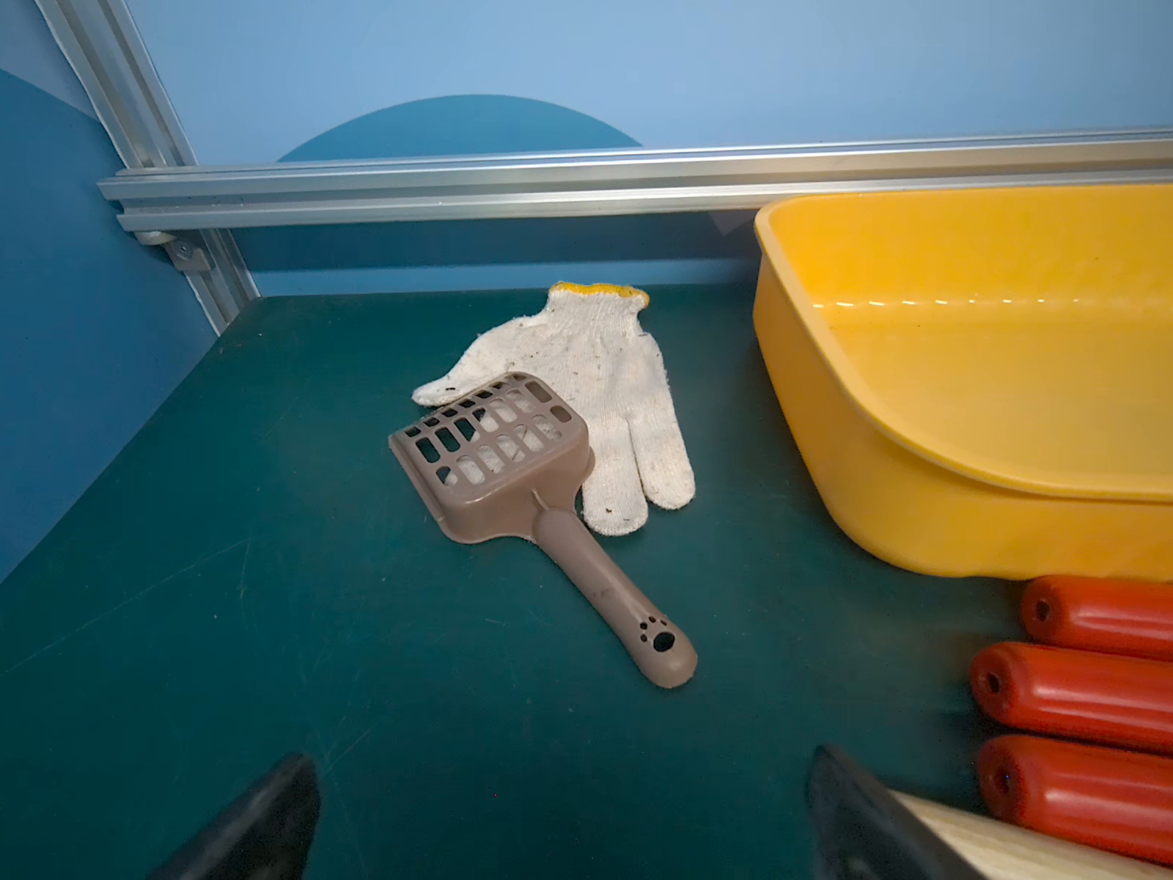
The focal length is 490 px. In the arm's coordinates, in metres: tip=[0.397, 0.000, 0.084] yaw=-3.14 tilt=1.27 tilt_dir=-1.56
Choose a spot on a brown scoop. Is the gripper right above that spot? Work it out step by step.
Brown scoop: at (512, 464)
Going straight down, the gripper lands at: (569, 851)
Error right in the image ≈ -0.023 m
Error up in the image ≈ 0.127 m
Image right, in the arm's axes = (cos(yaw), sin(yaw)) = (cos(-3.14), sin(-3.14)) = (-1.000, -0.002)
Image up, in the arm's axes = (-sin(yaw), cos(yaw)) = (0.002, -1.000)
Move = error right * image right + error up * image up = -0.023 * (-1.000, -0.002) + 0.127 * (0.002, -1.000) = (0.023, -0.127) m
Goal = tip + move = (0.397, 0.000) + (0.023, -0.127) = (0.420, -0.127) m
Length of the move = sqrt(0.023^2 + (-0.127)^2) = 0.129 m
Lined up (within 0.02 m)? 0.129 >= 0.02, so no
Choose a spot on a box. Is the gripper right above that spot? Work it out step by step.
Box: at (1006, 365)
Going straight down, the gripper lands at: (569, 851)
Error right in the image ≈ 0.262 m
Error up in the image ≈ 0.219 m
Image right, in the arm's axes = (cos(yaw), sin(yaw)) = (cos(-3.14), sin(-3.14)) = (-1.000, -0.002)
Image up, in the arm's axes = (-sin(yaw), cos(yaw)) = (0.002, -1.000)
Move = error right * image right + error up * image up = 0.262 * (-1.000, -0.002) + 0.219 * (0.002, -1.000) = (-0.262, -0.220) m
Goal = tip + move = (0.397, 0.000) + (-0.262, -0.220) = (0.135, -0.220) m
Length of the move = sqrt((-0.262)^2 + (-0.220)^2) = 0.342 m
Lined up (within 0.02 m)? 0.342 >= 0.02, so no
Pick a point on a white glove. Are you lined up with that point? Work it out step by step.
White glove: at (611, 382)
Going straight down, the gripper lands at: (569, 851)
Error right in the image ≈ 0.028 m
Error up in the image ≈ 0.207 m
Image right, in the arm's axes = (cos(yaw), sin(yaw)) = (cos(-3.14), sin(-3.14)) = (-1.000, -0.002)
Image up, in the arm's axes = (-sin(yaw), cos(yaw)) = (0.002, -1.000)
Move = error right * image right + error up * image up = 0.028 * (-1.000, -0.002) + 0.207 * (0.002, -1.000) = (-0.028, -0.207) m
Goal = tip + move = (0.397, 0.000) + (-0.028, -0.207) = (0.369, -0.207) m
Length of the move = sqrt((-0.028)^2 + (-0.207)^2) = 0.209 m
Lined up (within 0.02 m)? 0.209 >= 0.02, so no
